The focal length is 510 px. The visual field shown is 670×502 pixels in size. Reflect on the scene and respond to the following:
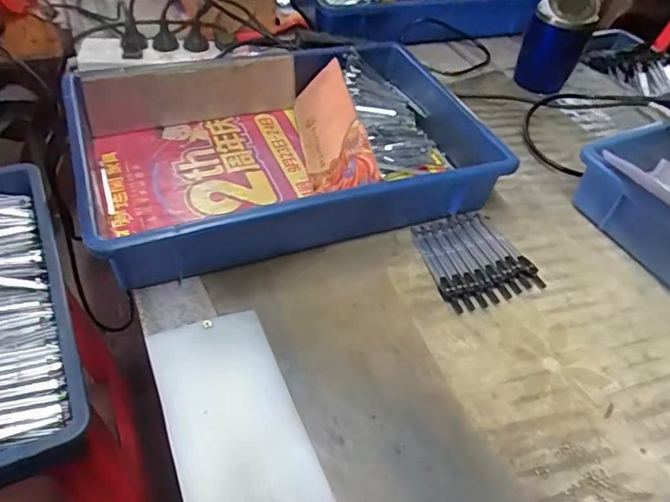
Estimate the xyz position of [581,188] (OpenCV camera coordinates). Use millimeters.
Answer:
(275, -70, 569)

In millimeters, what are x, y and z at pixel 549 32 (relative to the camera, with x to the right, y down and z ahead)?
(292, -297, 691)

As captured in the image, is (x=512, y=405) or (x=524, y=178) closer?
(x=512, y=405)

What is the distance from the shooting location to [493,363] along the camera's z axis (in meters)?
0.447

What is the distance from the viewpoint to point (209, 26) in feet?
2.221

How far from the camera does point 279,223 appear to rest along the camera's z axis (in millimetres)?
450

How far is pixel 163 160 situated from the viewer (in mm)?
558

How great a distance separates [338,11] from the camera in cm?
70.1

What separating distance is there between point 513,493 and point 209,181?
40.7 centimetres

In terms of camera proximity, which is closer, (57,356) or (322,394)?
(322,394)

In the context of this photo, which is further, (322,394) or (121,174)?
(121,174)

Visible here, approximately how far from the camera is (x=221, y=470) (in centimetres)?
35.0

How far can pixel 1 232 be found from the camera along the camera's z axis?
62.1cm

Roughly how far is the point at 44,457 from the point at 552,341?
1.523ft

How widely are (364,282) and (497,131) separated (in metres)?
0.331

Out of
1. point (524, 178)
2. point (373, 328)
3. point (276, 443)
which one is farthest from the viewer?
point (524, 178)

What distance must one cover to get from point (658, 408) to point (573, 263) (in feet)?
0.539

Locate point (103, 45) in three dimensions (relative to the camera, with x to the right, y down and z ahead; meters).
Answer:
(-0.279, -0.248, 0.612)

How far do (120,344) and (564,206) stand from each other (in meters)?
0.973

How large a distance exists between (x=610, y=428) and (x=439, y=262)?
20.7cm

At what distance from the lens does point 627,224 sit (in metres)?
0.533

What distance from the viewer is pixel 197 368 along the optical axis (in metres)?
0.394

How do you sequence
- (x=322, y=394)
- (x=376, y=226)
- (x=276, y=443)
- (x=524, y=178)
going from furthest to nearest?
(x=524, y=178), (x=376, y=226), (x=322, y=394), (x=276, y=443)
